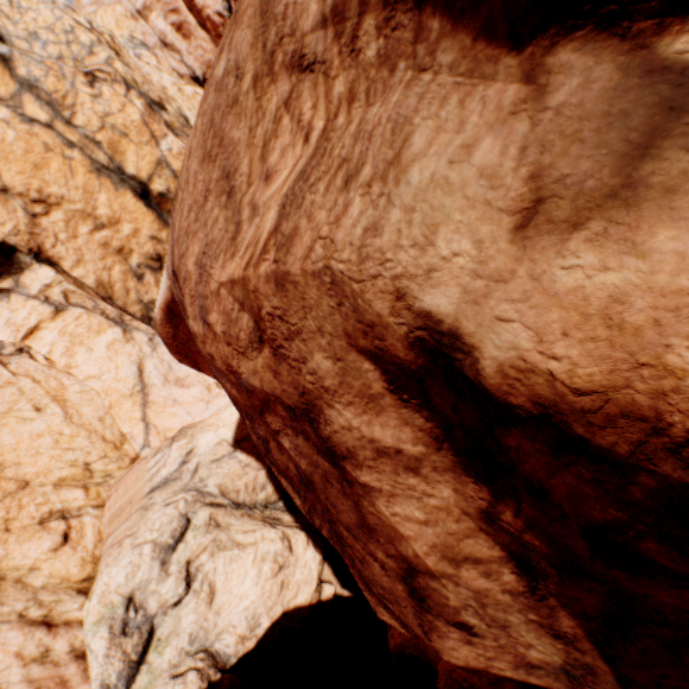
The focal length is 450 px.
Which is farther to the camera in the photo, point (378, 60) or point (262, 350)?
point (262, 350)

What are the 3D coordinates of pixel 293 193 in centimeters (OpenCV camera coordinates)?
(-39, -113, 345)

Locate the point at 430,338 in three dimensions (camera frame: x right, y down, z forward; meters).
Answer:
(0.49, -0.03, 2.56)

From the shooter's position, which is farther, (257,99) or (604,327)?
(257,99)

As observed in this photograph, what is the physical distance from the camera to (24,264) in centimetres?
1974

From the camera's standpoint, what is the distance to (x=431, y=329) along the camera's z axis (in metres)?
2.54

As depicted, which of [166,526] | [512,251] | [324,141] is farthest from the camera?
[166,526]

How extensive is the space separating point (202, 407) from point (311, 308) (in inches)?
664

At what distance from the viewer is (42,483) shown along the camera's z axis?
1496cm

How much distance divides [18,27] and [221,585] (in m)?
28.2

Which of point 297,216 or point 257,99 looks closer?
point 297,216

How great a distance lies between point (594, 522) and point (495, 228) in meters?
1.54

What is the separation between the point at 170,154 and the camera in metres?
26.2

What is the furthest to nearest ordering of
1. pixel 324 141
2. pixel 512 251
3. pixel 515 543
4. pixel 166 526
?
pixel 166 526 > pixel 324 141 > pixel 515 543 > pixel 512 251

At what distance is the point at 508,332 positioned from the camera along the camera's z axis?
7.04 ft

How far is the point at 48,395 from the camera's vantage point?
17.0 metres

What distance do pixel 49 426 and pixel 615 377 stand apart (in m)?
19.1

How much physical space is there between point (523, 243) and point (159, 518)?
43.3ft

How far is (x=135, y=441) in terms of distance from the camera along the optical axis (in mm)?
18164

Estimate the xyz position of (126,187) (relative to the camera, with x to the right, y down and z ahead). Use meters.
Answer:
(-11.42, -8.14, 23.79)

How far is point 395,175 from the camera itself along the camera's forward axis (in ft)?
8.79

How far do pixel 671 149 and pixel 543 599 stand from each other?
300 cm

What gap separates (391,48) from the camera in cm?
310
